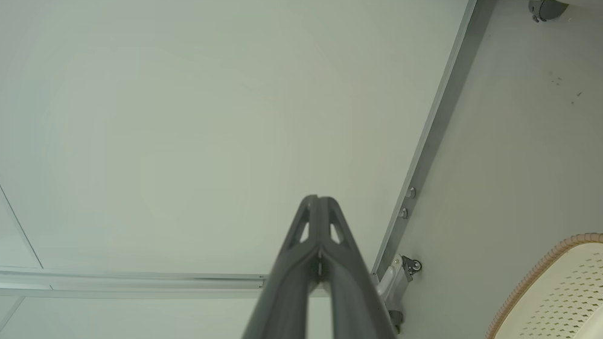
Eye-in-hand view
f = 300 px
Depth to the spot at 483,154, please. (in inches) roughly 26.5in
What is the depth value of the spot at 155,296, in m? roughly 0.911m
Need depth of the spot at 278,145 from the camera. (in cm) roughly 80.7cm
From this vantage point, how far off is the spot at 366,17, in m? roughly 0.658m
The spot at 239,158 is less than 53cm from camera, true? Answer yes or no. no
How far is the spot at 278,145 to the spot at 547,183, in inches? roughly 23.2in
